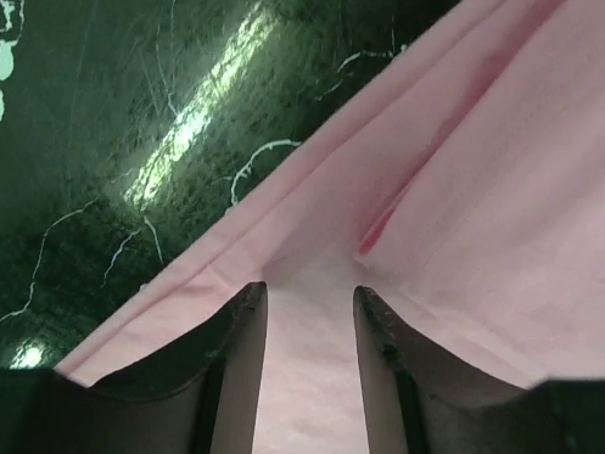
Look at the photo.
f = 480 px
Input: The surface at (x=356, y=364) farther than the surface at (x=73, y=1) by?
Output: It's 1.4 inches farther away.
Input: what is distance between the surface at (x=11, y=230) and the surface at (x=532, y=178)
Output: Best guess: 6.7 inches.
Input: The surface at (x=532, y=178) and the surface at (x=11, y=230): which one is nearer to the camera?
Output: The surface at (x=532, y=178) is nearer.
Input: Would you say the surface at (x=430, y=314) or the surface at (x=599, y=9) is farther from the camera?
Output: The surface at (x=430, y=314), it's more distant.
